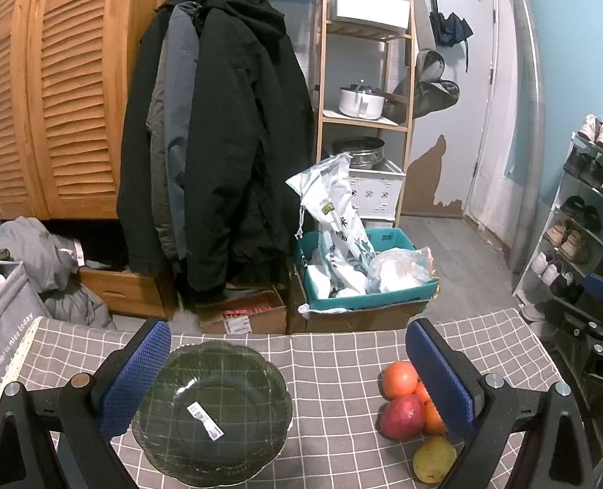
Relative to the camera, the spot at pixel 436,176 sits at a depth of 1.741 m.
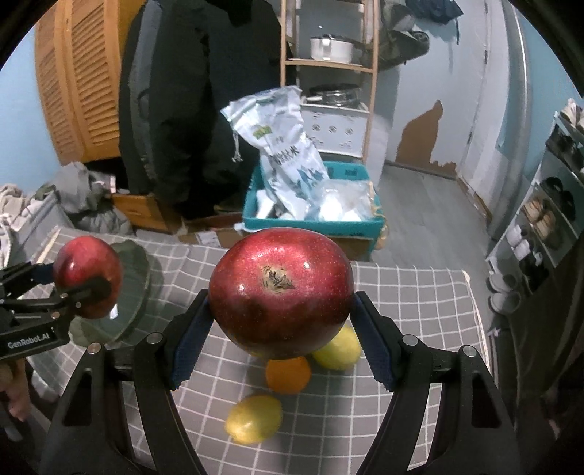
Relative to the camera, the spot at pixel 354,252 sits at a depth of 0.593 m.
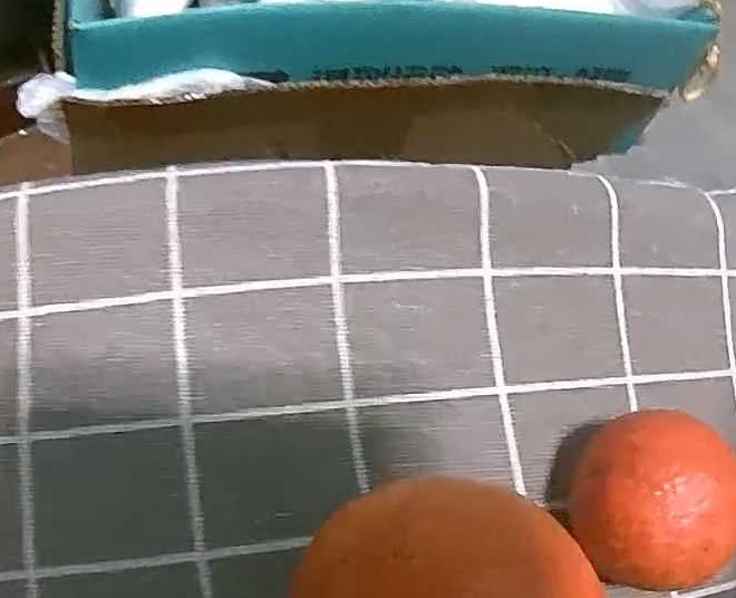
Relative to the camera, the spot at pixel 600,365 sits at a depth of 0.186 m.
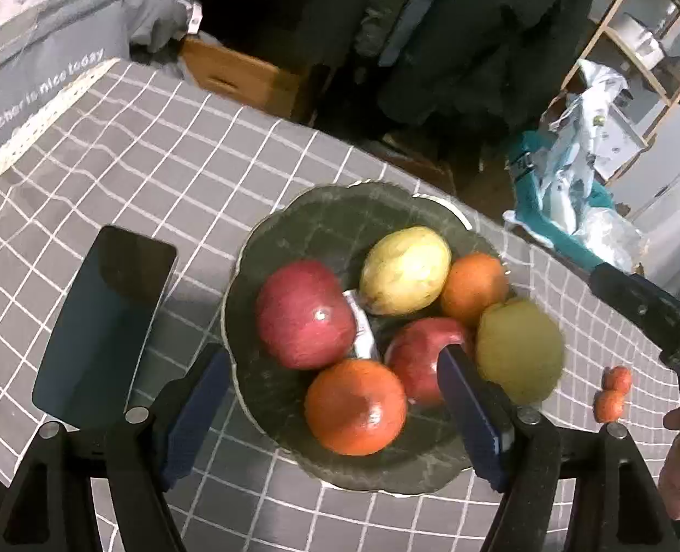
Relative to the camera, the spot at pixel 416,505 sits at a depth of 0.215 m.
